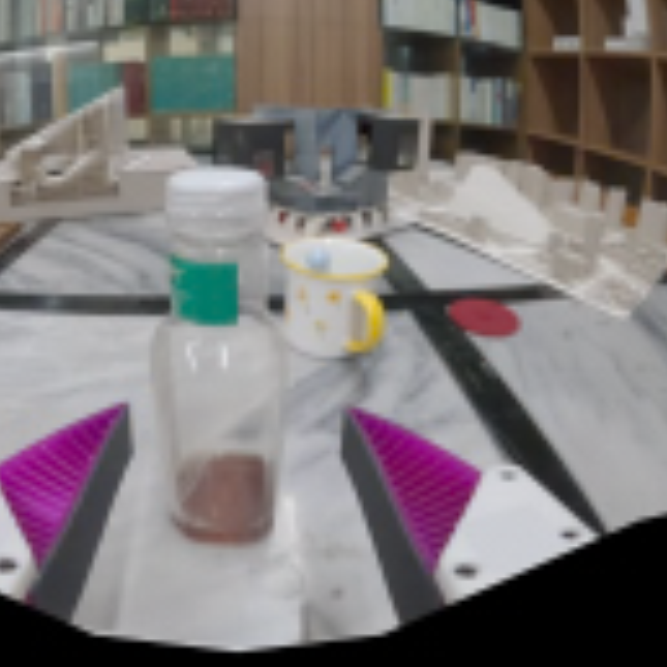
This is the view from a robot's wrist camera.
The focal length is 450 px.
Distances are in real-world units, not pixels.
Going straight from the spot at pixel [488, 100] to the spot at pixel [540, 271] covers 213cm.
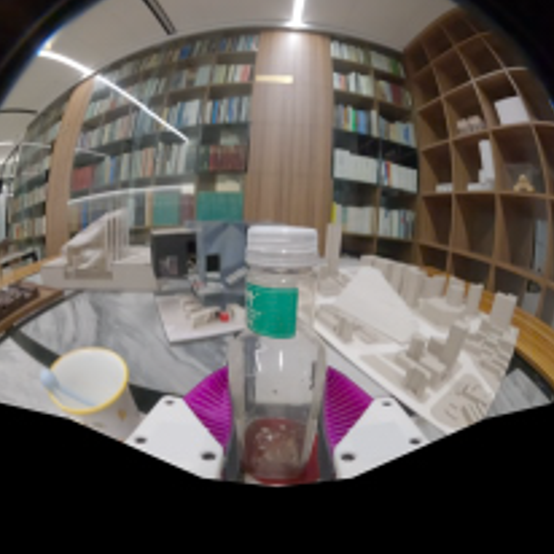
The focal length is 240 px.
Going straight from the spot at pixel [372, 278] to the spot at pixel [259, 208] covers 157cm.
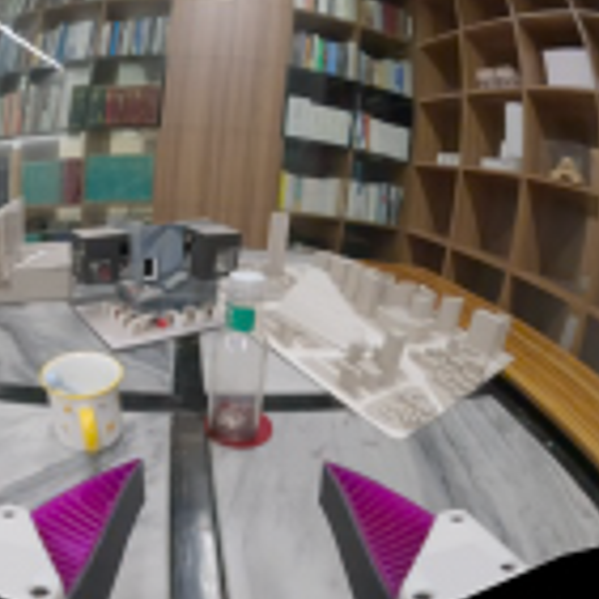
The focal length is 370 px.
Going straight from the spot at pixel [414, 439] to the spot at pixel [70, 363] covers 47cm.
